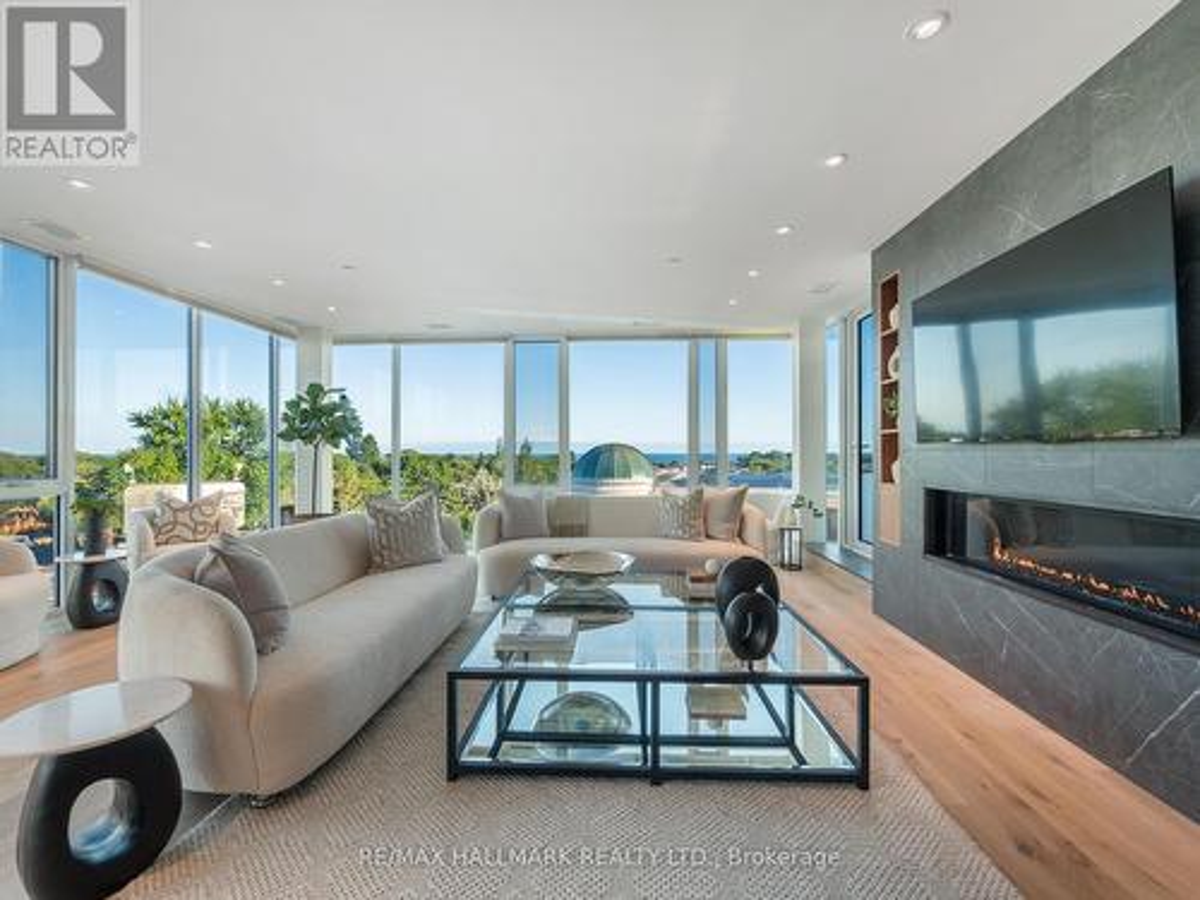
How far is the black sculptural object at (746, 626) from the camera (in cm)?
199.6
